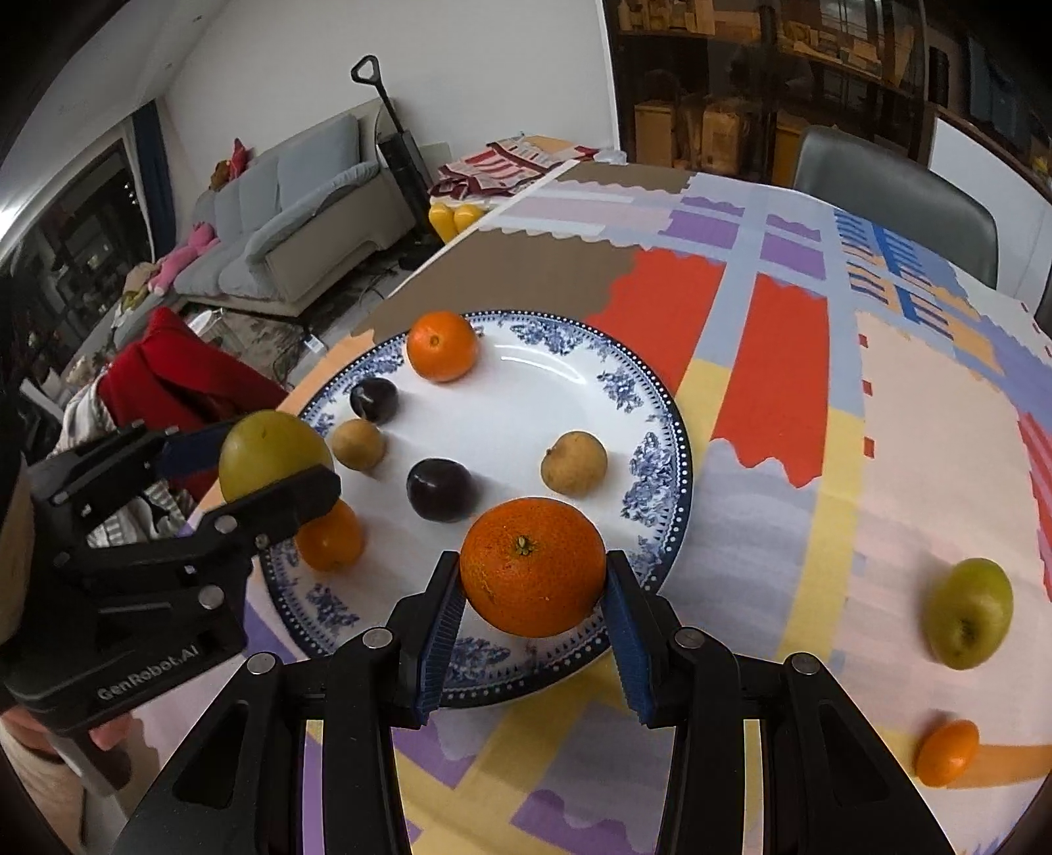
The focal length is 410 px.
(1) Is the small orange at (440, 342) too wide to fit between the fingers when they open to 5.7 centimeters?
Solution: no
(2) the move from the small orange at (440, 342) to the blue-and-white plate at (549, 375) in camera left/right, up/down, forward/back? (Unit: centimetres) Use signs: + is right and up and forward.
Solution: (+5.8, -1.6, +1.1)
